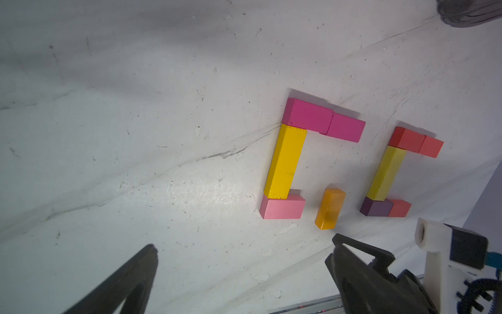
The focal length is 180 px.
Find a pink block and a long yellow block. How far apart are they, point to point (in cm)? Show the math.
Pink block: at (307, 116), depth: about 20.3 cm
Long yellow block: at (288, 146), depth: about 21.0 cm
Difference across the image: about 3.9 cm
Depth difference = 21.0 - 20.3 = 0.7 cm
Total distance = sqrt(difference across the image^2 + depth difference^2) = sqrt(3.9^2 + 0.7^2) = 4.0 cm
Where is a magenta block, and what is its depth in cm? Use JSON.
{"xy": [346, 129], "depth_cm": 22.8}
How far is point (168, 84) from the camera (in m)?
0.163
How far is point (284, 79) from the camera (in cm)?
19.7
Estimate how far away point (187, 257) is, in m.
0.227
